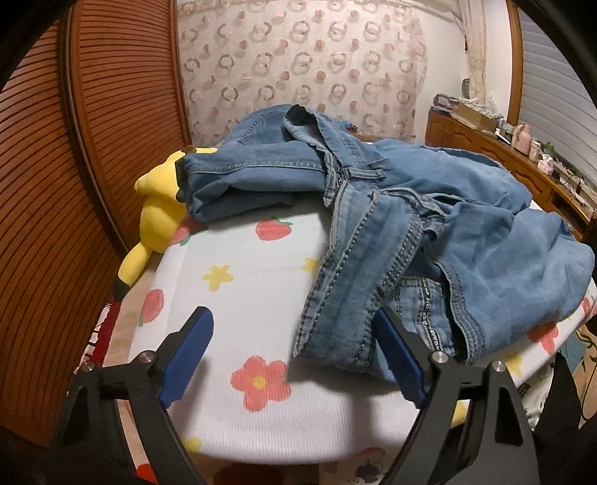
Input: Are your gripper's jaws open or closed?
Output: Your gripper's jaws are open.
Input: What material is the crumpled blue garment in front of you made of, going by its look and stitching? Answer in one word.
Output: Denim
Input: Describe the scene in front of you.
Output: A rumpled blue denim garment lies on a white surface patterned with flowers, strawberries and stars, with a yellow plush toy beside it. Slatted brown wooden panels stand on the left, and a wooden counter holding assorted small items runs along the right. A light curtain with a pattern of rings hangs at the back.
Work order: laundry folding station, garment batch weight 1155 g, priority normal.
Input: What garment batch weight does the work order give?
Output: The work order gives a garment batch weight of 1155 g.
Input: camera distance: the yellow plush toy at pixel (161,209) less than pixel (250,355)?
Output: no
